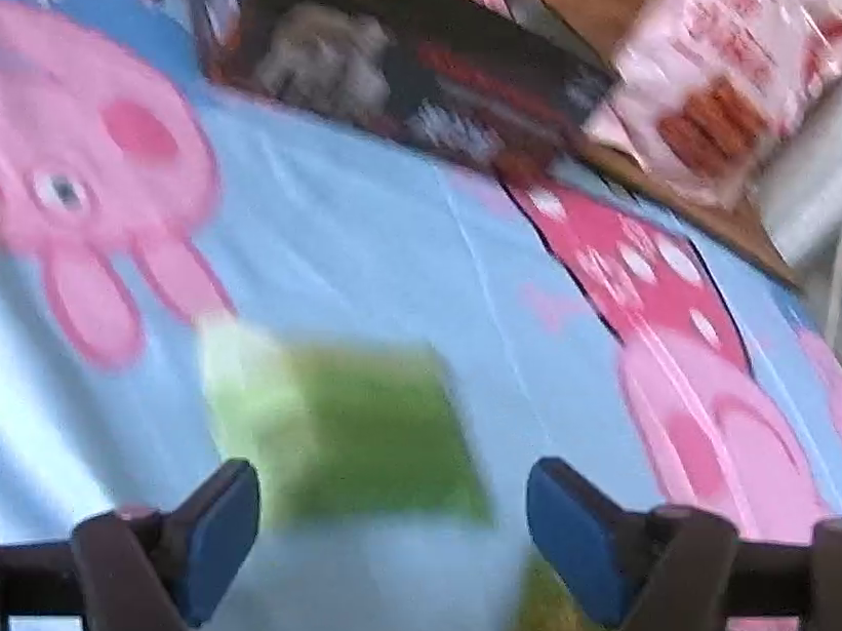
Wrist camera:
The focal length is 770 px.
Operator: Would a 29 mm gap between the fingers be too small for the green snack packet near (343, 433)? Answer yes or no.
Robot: Yes.
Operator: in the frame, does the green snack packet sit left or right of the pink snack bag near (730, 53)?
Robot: Left.
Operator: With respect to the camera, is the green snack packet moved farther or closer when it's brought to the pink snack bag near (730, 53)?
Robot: Farther.
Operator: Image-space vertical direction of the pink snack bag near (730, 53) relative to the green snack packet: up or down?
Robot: Up.
